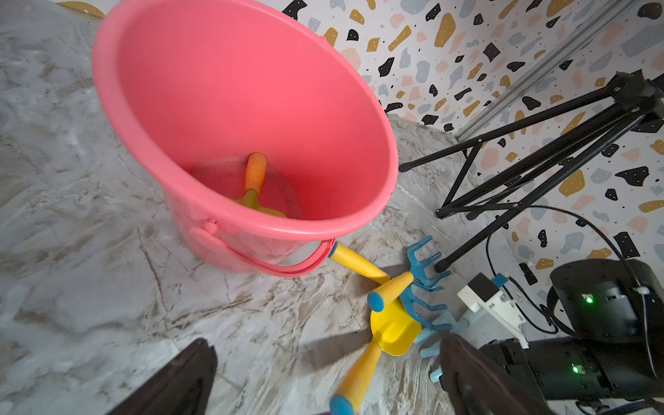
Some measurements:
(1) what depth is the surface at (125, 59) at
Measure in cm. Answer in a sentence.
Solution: The surface at (125, 59) sits about 13.4 cm away.
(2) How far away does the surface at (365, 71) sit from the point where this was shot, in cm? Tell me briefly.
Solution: 51.5 cm, roughly.
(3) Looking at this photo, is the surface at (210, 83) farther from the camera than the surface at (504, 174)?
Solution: No
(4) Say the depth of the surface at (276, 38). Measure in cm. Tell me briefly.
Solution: 22.1 cm or so.
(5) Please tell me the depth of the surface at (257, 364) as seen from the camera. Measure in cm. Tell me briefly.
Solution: Around 24.6 cm.
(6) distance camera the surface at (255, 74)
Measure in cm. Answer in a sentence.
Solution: The camera is 24.0 cm from the surface at (255, 74).
